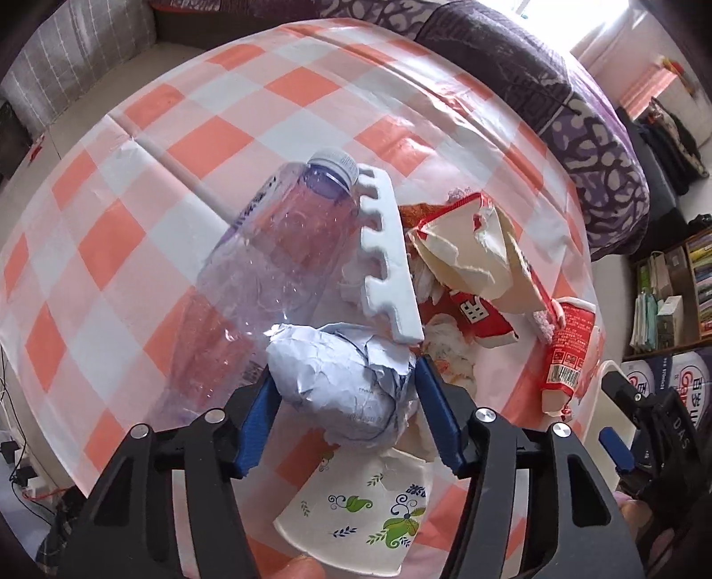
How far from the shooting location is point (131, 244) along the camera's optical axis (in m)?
0.145

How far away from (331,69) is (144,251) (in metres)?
0.252

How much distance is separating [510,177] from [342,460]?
0.284 metres

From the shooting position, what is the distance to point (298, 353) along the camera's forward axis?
96 mm

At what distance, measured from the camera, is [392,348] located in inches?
4.31

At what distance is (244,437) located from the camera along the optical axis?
68 mm

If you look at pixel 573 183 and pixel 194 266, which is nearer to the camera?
pixel 194 266

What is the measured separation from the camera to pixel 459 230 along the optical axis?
13.9cm

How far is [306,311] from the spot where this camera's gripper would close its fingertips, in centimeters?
4.7

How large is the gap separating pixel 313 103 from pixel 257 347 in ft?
0.691

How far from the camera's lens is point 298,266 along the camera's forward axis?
6.15 inches

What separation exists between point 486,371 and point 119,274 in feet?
0.887

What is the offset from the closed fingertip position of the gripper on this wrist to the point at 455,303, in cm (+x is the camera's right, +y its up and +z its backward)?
(5.8, 3.0, -1.3)

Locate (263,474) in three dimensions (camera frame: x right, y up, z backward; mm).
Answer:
(-52, -107, -132)

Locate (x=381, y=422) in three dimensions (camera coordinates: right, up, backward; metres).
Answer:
(0.012, -0.050, -0.100)

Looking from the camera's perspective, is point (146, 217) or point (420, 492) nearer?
point (420, 492)

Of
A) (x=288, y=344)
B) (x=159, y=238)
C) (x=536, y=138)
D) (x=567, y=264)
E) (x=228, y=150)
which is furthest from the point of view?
(x=536, y=138)

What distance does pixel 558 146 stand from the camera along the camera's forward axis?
0.303m

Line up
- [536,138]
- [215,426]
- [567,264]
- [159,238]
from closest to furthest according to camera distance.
[215,426]
[159,238]
[567,264]
[536,138]

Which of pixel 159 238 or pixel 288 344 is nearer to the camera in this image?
pixel 288 344

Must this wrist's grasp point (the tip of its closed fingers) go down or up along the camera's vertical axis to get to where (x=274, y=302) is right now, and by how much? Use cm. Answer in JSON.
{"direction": "up", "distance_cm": 3.0}

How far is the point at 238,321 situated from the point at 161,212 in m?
0.102

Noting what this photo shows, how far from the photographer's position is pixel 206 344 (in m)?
0.145

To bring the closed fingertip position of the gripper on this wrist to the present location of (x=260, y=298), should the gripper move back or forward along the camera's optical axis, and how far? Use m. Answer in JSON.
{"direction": "forward", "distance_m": 0.024}

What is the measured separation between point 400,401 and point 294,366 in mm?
44

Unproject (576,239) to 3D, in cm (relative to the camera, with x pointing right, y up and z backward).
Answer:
(27.9, 6.9, -24.8)

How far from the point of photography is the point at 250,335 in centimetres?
15.1
